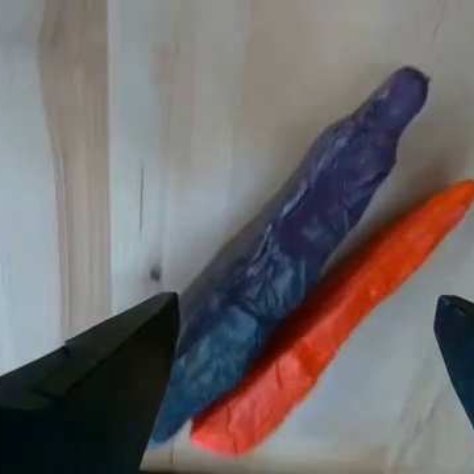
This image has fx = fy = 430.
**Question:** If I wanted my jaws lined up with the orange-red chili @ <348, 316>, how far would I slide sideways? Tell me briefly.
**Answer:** 15 mm right, approximately.

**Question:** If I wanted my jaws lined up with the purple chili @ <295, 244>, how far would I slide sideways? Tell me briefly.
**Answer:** 5 mm left, approximately.

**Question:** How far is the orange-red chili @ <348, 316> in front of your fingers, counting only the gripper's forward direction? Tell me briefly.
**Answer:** 36 mm from the fingertips.

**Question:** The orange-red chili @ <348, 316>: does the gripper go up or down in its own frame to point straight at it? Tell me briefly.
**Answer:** You'd move down.

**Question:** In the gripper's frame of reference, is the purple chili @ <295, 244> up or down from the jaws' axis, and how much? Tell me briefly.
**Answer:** Estimate: 9 mm up.

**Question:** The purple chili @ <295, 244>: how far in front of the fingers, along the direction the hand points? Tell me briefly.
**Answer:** Approximately 29 mm.

